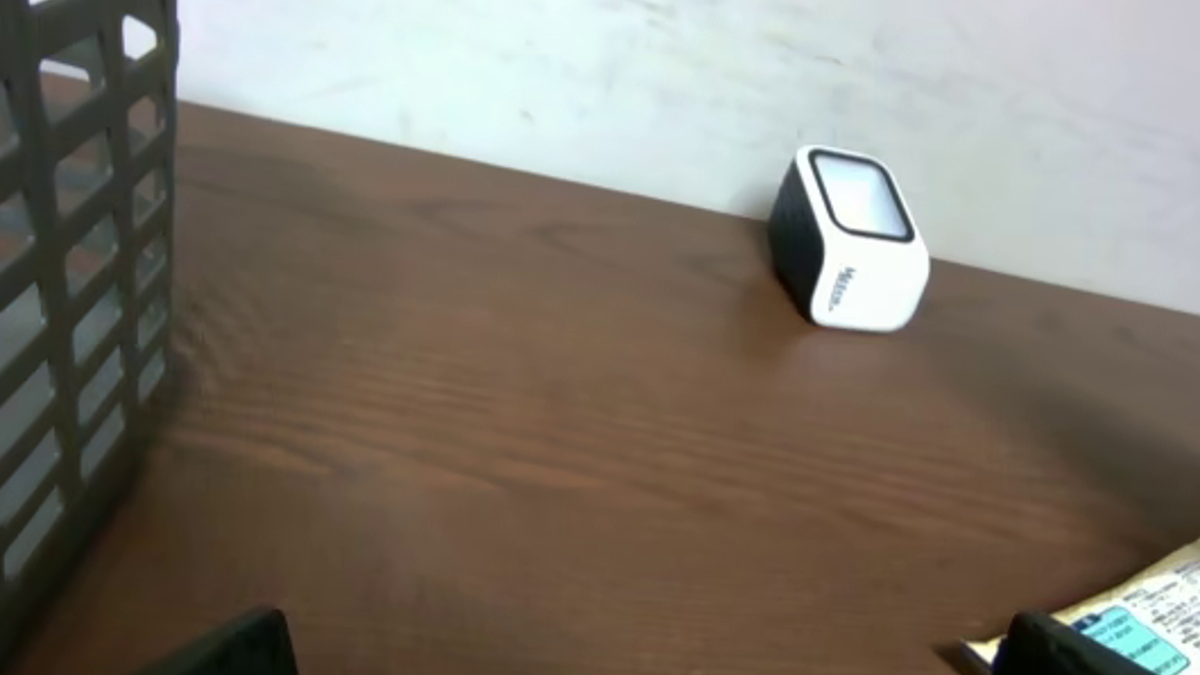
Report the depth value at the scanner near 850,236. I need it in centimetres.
48.7
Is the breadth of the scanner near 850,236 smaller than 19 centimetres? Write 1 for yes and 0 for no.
1
